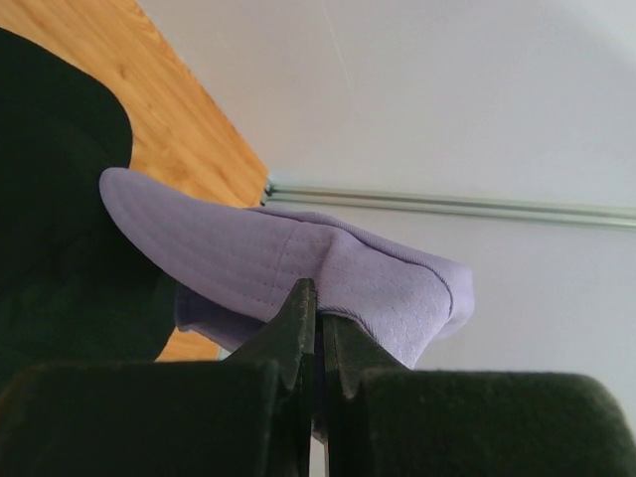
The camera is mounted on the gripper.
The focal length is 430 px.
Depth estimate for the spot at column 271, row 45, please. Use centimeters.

Roughly 54.7 cm.

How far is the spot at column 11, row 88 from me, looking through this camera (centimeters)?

Roughly 23.6 cm.

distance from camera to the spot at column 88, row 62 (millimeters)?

Roughly 471 mm.

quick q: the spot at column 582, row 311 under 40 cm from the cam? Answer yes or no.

No.

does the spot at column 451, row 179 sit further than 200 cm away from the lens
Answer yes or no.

No.

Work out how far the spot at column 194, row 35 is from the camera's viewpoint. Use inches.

Roughly 22.0 in.

